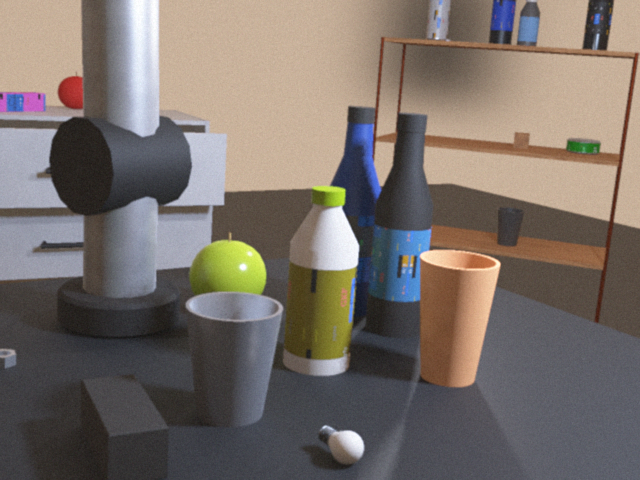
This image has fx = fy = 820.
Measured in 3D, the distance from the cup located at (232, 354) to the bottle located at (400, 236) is 28 centimeters.
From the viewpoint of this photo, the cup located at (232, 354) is 61 centimeters away.
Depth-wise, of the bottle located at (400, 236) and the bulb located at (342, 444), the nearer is the bulb.
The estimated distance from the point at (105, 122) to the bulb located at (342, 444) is 39 centimeters.
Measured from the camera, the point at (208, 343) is 61 centimeters away.
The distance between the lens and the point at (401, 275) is 85 centimeters.
